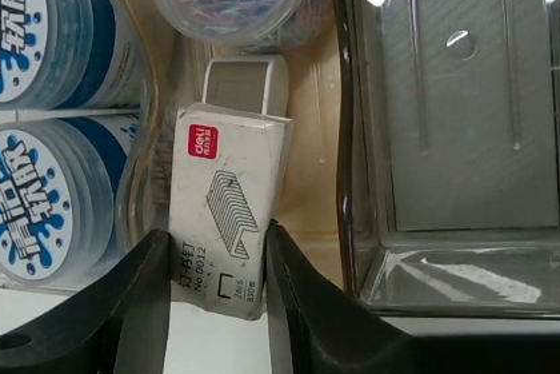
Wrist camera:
How far apart are the fingertips and the small white staple box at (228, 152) in centimeters?
Answer: 2.7 cm
